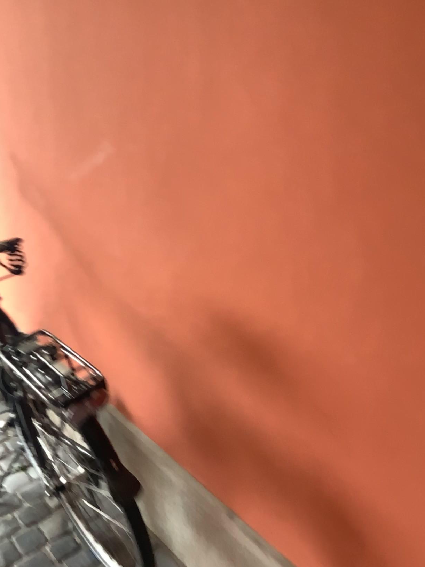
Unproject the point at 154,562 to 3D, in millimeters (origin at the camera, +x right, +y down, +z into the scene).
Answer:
(-177, 855, 1708)

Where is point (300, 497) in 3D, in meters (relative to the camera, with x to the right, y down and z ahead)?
(0.20, 0.47, 1.24)

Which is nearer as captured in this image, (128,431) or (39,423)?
(39,423)

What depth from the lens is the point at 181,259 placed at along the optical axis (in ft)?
4.56

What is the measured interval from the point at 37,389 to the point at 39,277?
75cm

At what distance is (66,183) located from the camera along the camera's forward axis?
1.77m

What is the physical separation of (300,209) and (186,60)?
0.43 m

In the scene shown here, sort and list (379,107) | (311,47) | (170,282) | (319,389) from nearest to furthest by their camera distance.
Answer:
(379,107) → (311,47) → (319,389) → (170,282)

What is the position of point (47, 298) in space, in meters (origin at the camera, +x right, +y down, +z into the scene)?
(-0.61, 0.06, 2.07)

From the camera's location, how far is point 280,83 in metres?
1.03

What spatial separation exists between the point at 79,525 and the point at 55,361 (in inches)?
24.5

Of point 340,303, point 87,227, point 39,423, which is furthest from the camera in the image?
point 87,227

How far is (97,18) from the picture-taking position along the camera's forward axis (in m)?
1.41

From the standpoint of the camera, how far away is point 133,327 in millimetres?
1654

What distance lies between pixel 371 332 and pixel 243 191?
1.28 feet

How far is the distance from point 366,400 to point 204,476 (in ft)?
2.16

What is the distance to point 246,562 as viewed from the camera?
4.73 feet

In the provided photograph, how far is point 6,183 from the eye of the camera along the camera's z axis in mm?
2168

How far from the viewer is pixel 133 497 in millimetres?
1751

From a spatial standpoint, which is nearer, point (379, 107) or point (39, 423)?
point (379, 107)

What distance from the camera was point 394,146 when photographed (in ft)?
2.89

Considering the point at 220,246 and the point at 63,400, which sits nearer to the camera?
the point at 220,246

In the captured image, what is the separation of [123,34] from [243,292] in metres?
0.69
